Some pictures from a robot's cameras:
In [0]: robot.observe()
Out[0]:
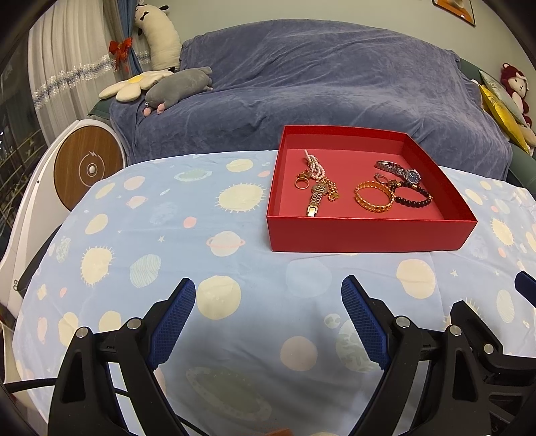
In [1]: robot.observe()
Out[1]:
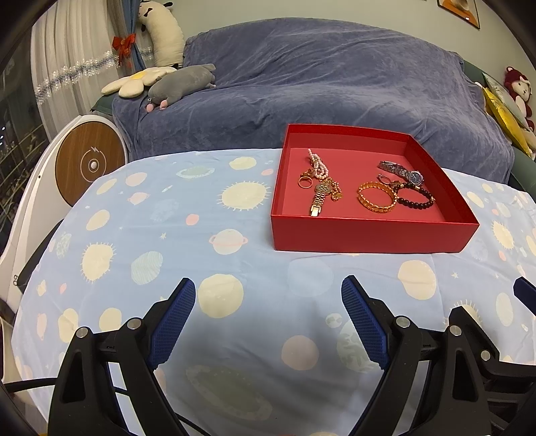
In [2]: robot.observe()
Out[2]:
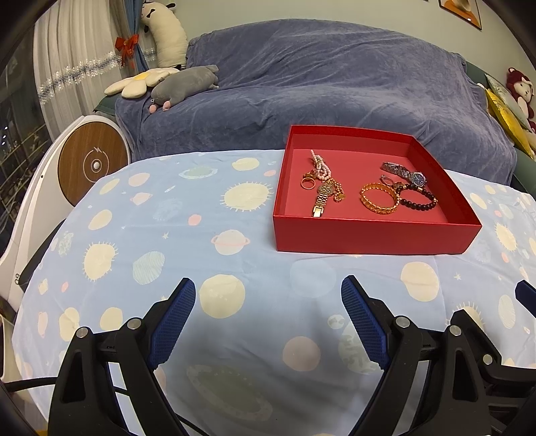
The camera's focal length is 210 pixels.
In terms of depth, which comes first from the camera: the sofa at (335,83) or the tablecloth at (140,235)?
tablecloth
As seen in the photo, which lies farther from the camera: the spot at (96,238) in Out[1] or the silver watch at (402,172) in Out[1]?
silver watch at (402,172) in Out[1]
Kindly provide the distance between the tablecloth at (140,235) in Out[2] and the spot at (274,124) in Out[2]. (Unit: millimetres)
683
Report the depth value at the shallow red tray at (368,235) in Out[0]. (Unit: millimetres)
179
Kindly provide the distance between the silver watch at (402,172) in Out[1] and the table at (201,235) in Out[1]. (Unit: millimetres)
318
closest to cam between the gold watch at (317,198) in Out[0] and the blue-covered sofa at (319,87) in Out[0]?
gold watch
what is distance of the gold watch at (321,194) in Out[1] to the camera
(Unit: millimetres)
252
